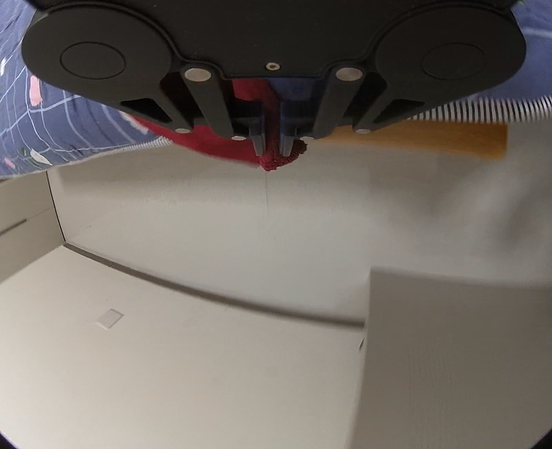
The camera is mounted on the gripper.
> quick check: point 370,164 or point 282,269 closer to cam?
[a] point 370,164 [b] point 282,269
a
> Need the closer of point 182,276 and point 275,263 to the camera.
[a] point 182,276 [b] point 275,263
b
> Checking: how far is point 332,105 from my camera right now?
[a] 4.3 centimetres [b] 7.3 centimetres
b
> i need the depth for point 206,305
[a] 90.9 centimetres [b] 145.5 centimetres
a
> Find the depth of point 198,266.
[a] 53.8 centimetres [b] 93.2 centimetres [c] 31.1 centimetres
b
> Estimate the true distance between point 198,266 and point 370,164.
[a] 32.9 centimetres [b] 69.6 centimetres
b
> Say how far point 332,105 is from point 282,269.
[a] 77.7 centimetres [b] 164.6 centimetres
a
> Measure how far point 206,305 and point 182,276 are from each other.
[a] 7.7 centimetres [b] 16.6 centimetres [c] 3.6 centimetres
b
